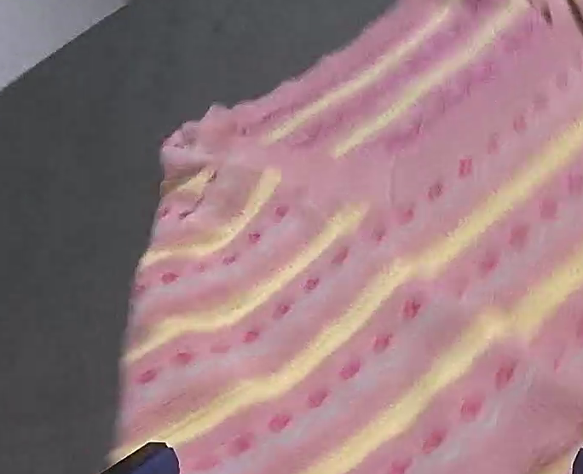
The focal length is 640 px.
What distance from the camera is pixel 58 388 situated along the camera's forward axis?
33.2cm

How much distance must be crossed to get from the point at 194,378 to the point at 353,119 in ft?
0.551

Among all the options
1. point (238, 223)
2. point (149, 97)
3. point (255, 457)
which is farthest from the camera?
point (149, 97)

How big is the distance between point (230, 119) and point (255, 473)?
24.2 cm

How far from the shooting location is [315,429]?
0.243 meters

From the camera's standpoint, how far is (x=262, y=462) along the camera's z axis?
24.3cm

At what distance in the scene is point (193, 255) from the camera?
0.340 m

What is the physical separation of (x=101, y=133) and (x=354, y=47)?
218 millimetres

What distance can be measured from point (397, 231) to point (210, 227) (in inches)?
4.27

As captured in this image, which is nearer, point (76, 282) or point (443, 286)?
point (443, 286)

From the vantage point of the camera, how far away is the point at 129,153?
0.454 m

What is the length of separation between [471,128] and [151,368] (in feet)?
0.650

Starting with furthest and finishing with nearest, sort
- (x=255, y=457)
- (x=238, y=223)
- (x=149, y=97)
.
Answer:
(x=149, y=97)
(x=238, y=223)
(x=255, y=457)

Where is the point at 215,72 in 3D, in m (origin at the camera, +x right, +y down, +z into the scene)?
(-0.060, -0.126, 0.474)

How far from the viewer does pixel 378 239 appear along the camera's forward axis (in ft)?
0.959

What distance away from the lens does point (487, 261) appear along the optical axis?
258 mm

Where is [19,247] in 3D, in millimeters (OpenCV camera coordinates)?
(-206, 4, 451)

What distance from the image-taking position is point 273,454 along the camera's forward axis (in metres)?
0.243

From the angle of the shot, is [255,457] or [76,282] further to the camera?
[76,282]

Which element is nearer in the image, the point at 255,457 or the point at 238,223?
the point at 255,457

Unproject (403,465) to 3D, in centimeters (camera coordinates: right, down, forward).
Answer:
(4.0, 8.2, 21.8)

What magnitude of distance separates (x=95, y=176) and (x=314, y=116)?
0.179 m

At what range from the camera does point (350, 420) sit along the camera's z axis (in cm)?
23.9
